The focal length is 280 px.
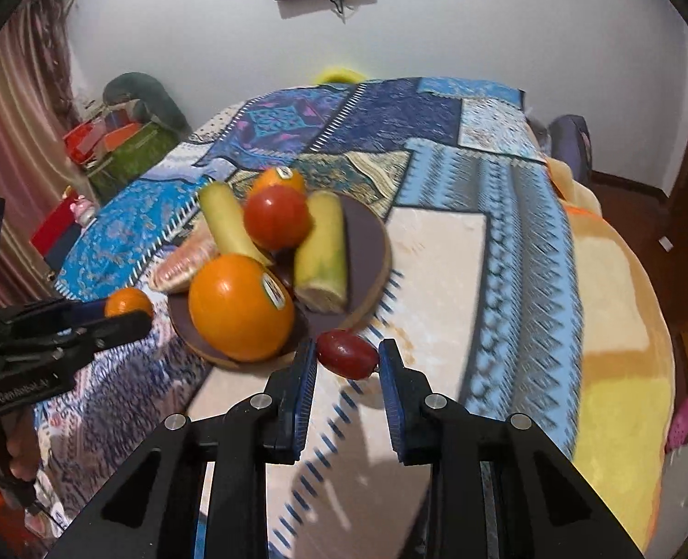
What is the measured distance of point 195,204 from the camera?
32.9 centimetres

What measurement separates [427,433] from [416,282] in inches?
5.74

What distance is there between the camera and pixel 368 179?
0.306m

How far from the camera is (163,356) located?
0.196 m

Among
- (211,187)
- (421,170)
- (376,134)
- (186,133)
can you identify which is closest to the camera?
(211,187)

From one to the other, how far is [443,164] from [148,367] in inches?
14.69

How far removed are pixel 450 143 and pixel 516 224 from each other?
0.170m

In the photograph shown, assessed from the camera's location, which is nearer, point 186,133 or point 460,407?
point 460,407

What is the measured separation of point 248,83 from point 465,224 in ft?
4.455

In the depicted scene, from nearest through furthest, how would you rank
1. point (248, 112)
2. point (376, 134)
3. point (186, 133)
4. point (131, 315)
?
point (131, 315)
point (376, 134)
point (248, 112)
point (186, 133)

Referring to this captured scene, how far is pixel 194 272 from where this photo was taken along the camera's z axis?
0.709 ft

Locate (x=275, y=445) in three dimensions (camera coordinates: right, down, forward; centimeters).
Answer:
(-1.8, 4.5, 6.6)

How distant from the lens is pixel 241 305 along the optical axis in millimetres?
140

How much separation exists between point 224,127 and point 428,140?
14.82 inches

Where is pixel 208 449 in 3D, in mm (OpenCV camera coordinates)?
(-37, 46, 60)

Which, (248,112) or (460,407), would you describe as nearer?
(460,407)

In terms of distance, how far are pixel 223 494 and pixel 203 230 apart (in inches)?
9.62

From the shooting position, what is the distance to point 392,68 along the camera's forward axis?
962mm

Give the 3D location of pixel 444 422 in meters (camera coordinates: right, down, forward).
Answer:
(0.027, 0.039, 0.067)

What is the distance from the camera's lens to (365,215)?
241 millimetres

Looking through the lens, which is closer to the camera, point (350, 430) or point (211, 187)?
point (350, 430)

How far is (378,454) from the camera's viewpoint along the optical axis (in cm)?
13.9

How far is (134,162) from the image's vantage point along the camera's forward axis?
107.2cm
